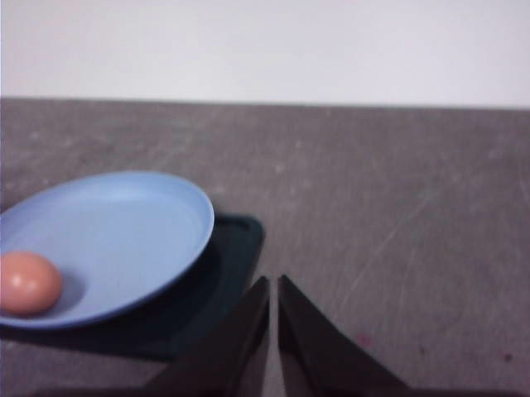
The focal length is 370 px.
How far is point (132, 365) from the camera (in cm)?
24.2
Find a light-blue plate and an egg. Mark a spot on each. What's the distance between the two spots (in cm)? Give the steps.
Light-blue plate: at (120, 233), depth ~ 35.0 cm
Egg: at (30, 280), depth ~ 25.7 cm
Gap across the image ~ 3.3 cm
Depth gap = 35.0 - 25.7 = 9.3 cm
Distance = sqrt(gap across the image**2 + depth gap**2) = sqrt(3.3**2 + 9.3**2) = 9.9 cm
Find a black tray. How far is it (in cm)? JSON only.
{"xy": [159, 330], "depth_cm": 26.1}
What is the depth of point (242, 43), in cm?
66.4
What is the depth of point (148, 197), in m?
0.387
